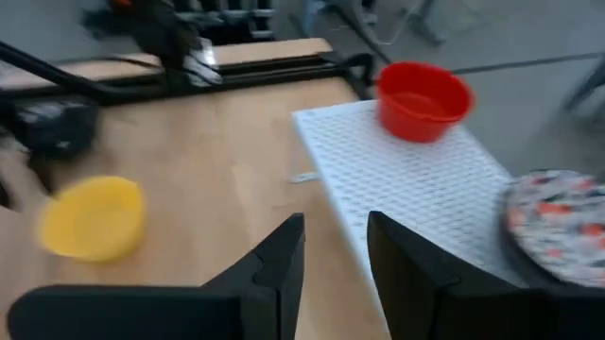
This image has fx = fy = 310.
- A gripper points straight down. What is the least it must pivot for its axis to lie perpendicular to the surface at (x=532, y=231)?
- ~9°
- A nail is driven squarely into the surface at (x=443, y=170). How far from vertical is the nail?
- ~2°
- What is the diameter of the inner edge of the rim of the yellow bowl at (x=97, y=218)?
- ~10.7 centimetres
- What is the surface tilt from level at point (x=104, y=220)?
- ~4°
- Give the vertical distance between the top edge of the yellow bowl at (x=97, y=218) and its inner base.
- ~3.9 centimetres
